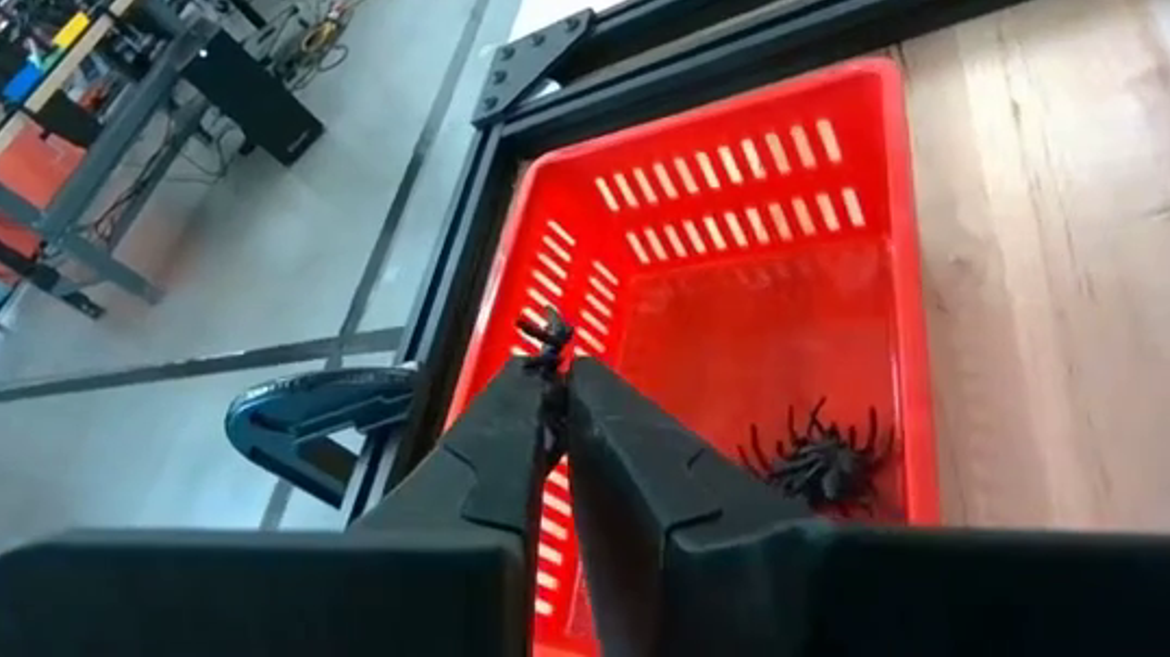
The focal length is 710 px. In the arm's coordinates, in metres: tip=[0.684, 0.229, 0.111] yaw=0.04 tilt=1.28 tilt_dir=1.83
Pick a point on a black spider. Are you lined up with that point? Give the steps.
Black spider: pixel (823, 470)
Spot straight below the gripper: (802, 623)
Error right in the image ≈ 0.018 m
Error up in the image ≈ 0.032 m
Image right, in the arm's axes = (cos(yaw), sin(yaw)) = (cos(0.04), sin(0.04)) = (0.999, 0.040)
Image up, in the arm's axes = (-sin(yaw), cos(yaw)) = (-0.040, 0.999)
Move = error right × image right + error up × image up = 0.018 × (0.999, 0.040) + 0.032 × (-0.040, 0.999) = (0.017, 0.033) m
Target = tip + move = (0.684, 0.229) + (0.017, 0.033) = (0.701, 0.262) m
Length of the move = √(0.017² + 0.033²) = 0.037 m
Lined up (within 0.02 m)? 0.037 ≥ 0.02, so no
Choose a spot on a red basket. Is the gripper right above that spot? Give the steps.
Red basket: pixel (712, 233)
Spot straight below the gripper: (802, 623)
Error right in the image ≈ 0.016 m (measured parallel to the ground, though from here the point appears left of the landing spot)
Error up in the image ≈ 0.115 m
Image right, in the arm's axes = (cos(yaw), sin(yaw)) = (cos(0.04), sin(0.04)) = (0.999, 0.040)
Image up, in the arm's axes = (-sin(yaw), cos(yaw)) = (-0.040, 0.999)
Move = error right × image right + error up × image up = 0.016 × (0.999, 0.040) + 0.115 × (-0.040, 0.999) = (0.011, 0.116) m
Target = tip + move = (0.684, 0.229) + (0.011, 0.116) = (0.695, 0.345) m
Length of the move = √(0.011² + 0.116²) = 0.117 m
Lined up (within 0.02 m)? 0.117 ≥ 0.02, so no
